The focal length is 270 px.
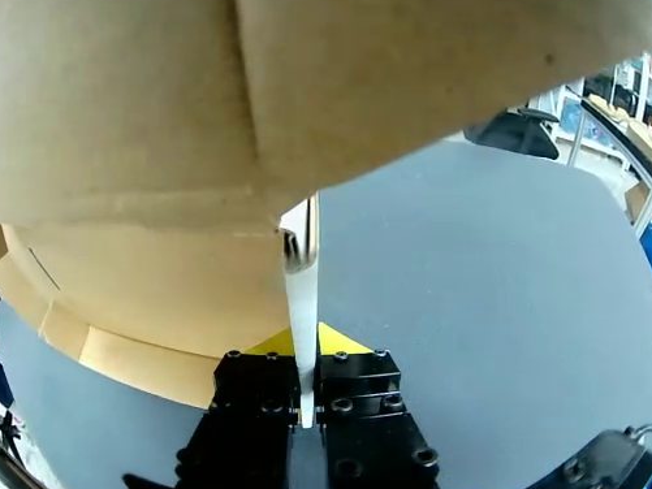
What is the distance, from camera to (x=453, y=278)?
24.1 centimetres

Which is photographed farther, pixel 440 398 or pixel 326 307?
pixel 326 307

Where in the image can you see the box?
(281,74)

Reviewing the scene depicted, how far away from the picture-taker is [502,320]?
0.658 feet

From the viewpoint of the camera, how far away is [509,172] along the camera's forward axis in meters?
0.35

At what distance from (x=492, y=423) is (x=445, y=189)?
28.6cm

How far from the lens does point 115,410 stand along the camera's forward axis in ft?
0.55

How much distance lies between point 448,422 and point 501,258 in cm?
17.5

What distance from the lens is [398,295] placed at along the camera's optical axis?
0.24m

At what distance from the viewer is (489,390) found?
162mm

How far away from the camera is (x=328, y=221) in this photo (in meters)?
0.32

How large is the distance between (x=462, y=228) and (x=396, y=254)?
89 mm

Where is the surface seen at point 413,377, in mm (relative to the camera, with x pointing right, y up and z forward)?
(67, -102, 184)

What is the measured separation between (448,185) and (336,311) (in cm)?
23.6

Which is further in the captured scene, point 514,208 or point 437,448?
point 514,208

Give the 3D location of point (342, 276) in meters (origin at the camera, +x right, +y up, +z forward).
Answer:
(0.016, -0.031, 0.262)

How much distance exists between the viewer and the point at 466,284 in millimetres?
234

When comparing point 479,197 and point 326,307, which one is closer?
point 326,307
